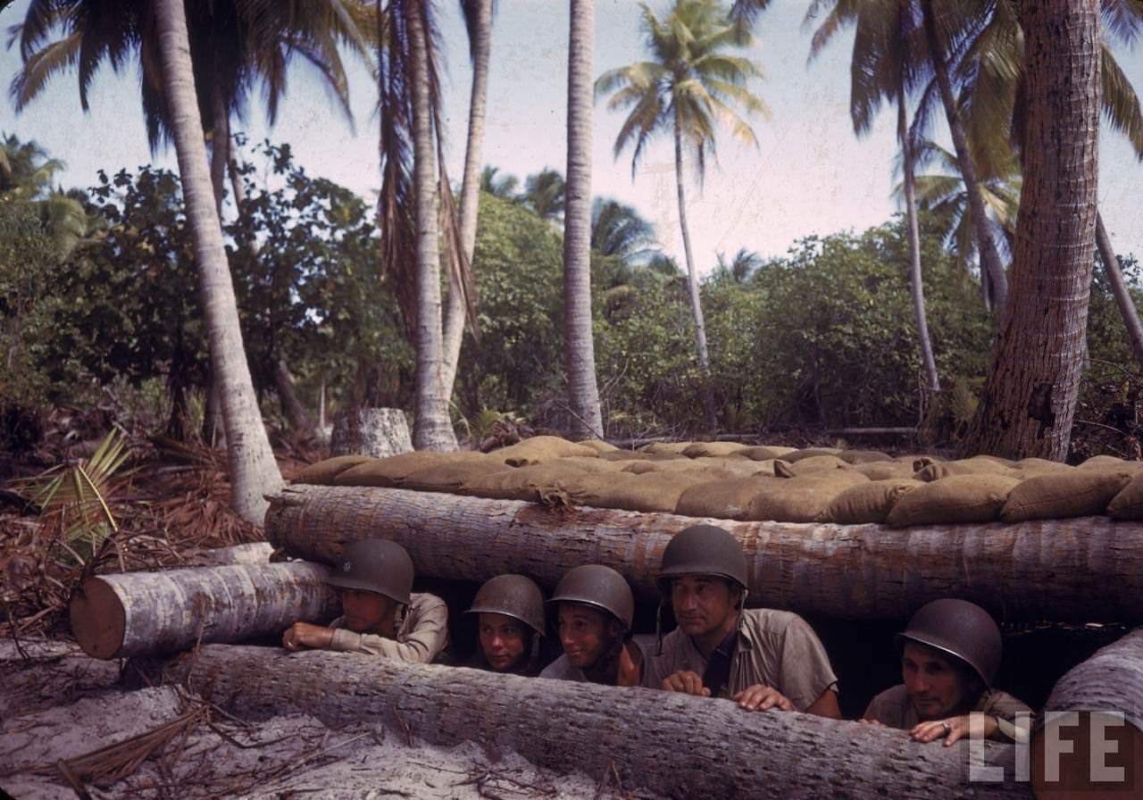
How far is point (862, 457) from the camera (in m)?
5.496
